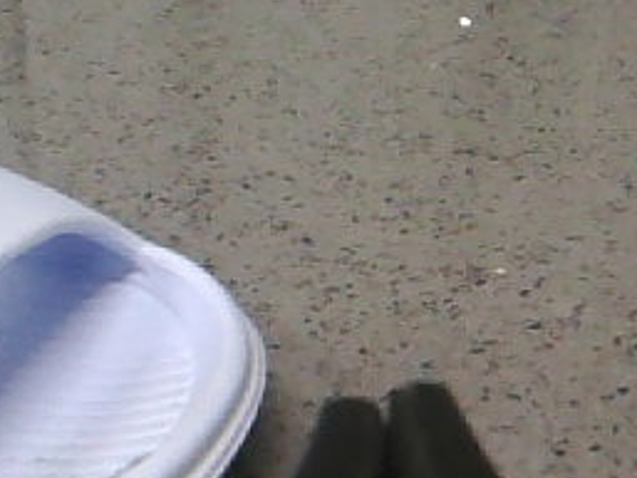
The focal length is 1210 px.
additional distance the surface at (494,11) beyond the surface at (596,293): 158 millimeters
farther from camera (the surface at (259,70) vs the surface at (338,206)): the surface at (259,70)
which nearer the surface at (340,117) vs the surface at (246,28): the surface at (340,117)
depth of the surface at (26,347): 231 millimeters
